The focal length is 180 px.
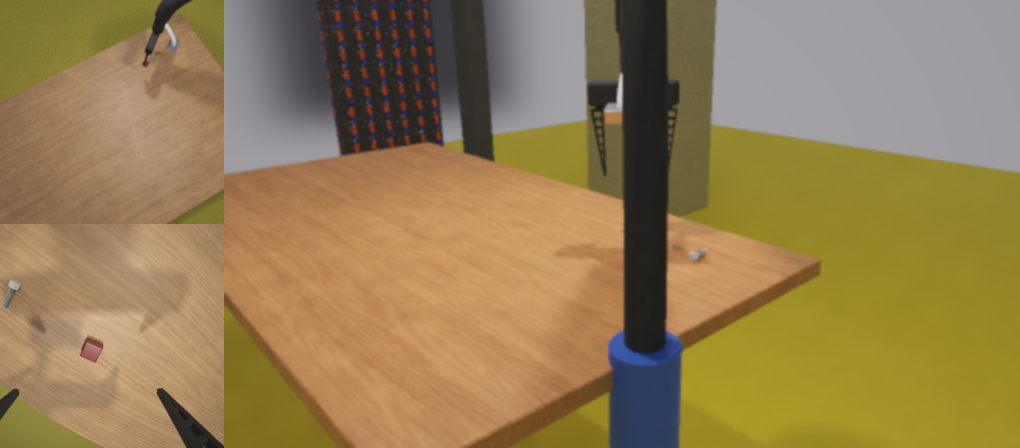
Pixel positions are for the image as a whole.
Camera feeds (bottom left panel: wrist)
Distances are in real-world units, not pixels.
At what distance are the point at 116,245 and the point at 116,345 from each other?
0.14 m

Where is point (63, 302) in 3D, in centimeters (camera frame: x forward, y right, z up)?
(22.2, -6.4, 4.5)

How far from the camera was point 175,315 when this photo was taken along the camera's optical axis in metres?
0.23

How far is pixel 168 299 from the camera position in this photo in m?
0.23

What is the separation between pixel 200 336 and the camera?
245 millimetres

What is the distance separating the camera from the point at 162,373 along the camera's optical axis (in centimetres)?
25.6

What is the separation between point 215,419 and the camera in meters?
0.29

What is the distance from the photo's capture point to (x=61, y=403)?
26.1 centimetres

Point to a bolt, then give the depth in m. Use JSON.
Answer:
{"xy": [10, 293], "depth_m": 0.204}

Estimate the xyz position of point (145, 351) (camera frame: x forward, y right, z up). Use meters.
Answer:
(0.245, 0.048, -0.021)

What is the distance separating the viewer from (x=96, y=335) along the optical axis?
0.24 metres

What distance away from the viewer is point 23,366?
0.794ft

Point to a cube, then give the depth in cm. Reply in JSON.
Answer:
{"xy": [92, 349], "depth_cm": 21.7}
